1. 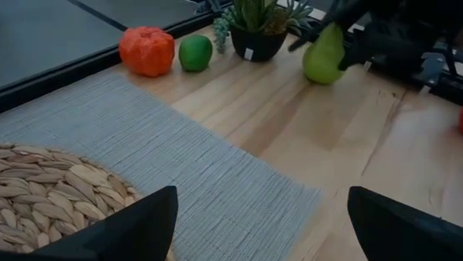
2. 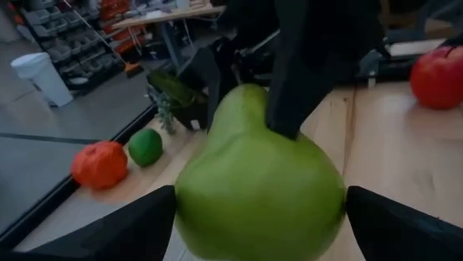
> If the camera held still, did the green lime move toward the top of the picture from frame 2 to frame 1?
yes
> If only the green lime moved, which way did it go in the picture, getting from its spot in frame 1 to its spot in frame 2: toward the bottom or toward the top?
toward the bottom
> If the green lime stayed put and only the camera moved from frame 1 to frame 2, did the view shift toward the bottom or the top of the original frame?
the top
